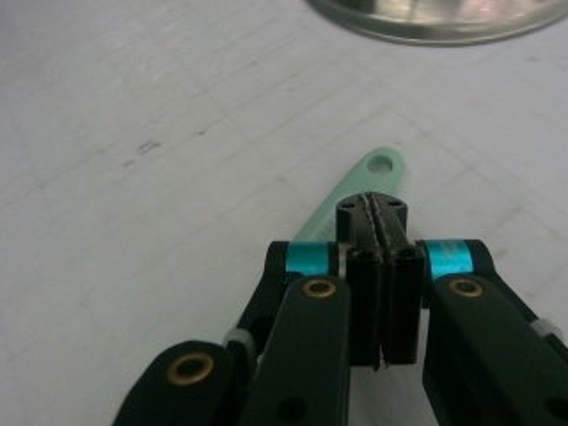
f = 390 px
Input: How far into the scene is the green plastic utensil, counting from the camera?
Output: 12.5 centimeters
